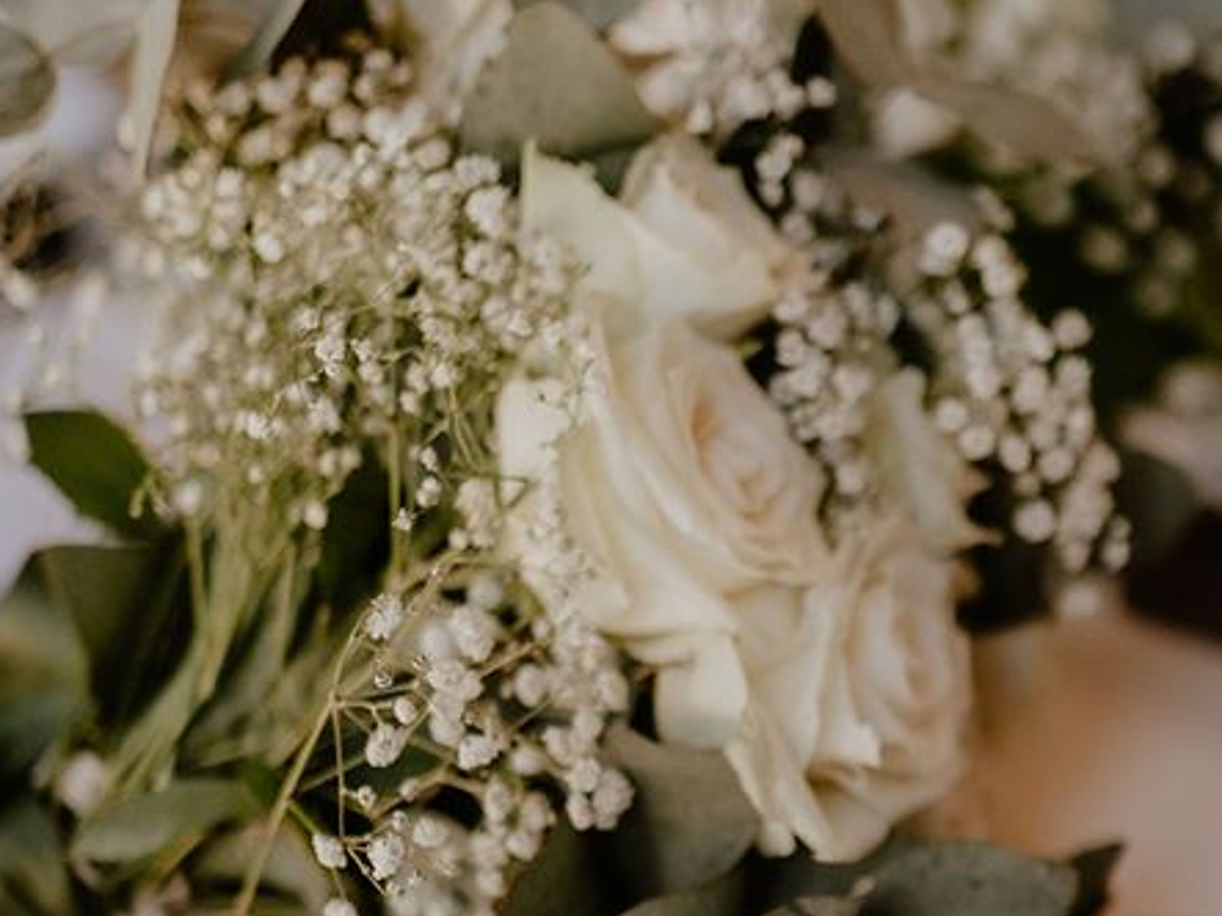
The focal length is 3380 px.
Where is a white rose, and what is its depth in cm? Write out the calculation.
Pixel: (668, 486)
Edges: (597, 329), (735, 627)
Span in pixels = √((735 − 597)² + (627 − 329)²) = 328 px
Physical span ≈ 6.5 cm
Distance from the camera = focal length × physical span / span in pixels = 3380 × 6.5 / 328 = 67.0 cm
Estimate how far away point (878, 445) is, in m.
0.718
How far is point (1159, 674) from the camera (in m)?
0.876
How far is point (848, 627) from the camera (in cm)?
68.3
